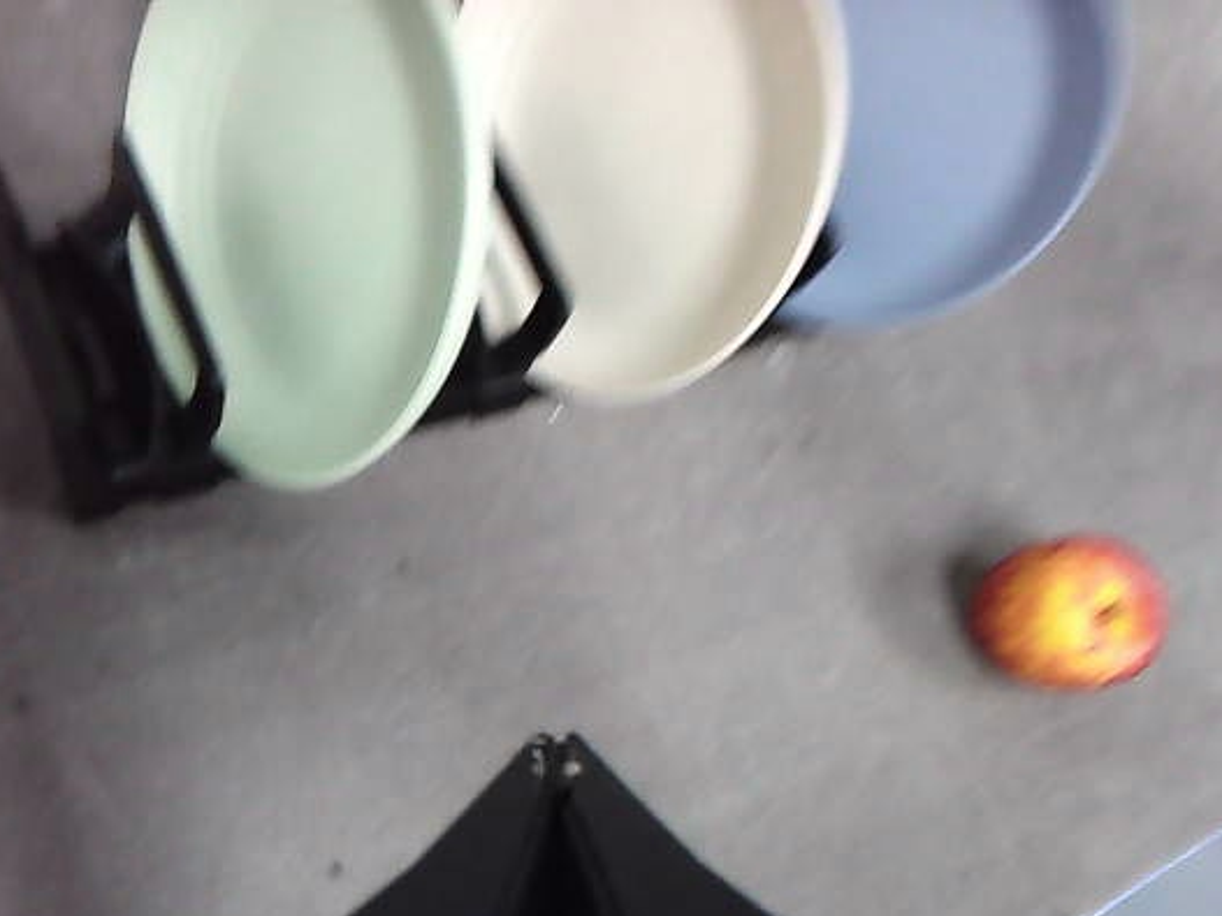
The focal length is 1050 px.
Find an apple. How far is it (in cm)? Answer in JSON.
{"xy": [1070, 613], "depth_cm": 45.5}
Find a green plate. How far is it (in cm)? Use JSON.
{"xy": [302, 228], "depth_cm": 37.8}
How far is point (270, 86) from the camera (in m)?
0.38
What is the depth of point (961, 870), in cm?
46.4
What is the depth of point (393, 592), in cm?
42.7
